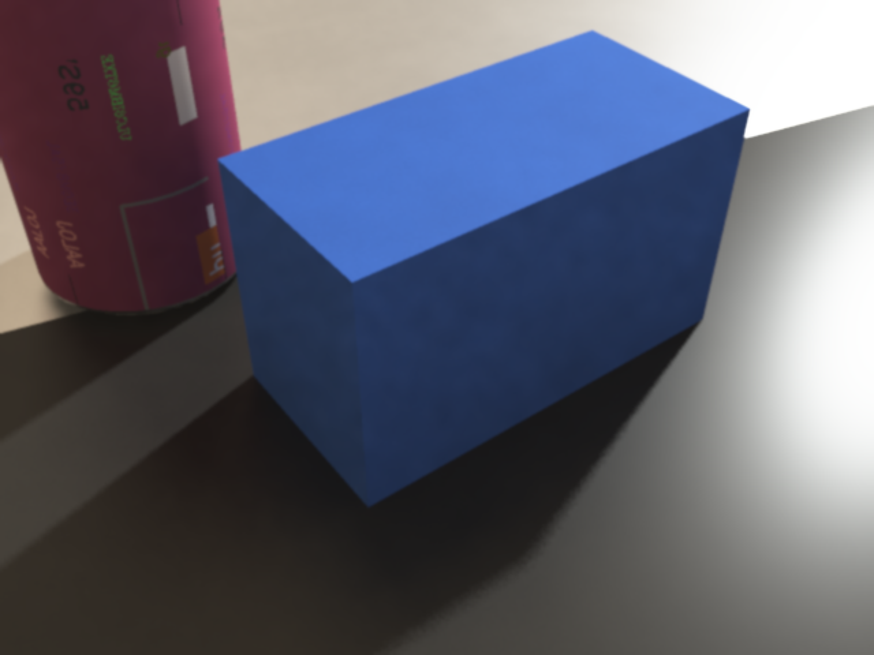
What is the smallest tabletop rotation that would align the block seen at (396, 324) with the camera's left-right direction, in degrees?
36
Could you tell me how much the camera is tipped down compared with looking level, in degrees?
41
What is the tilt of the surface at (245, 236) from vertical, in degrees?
0
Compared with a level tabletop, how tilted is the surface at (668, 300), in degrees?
90
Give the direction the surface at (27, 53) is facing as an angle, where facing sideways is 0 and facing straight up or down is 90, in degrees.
0
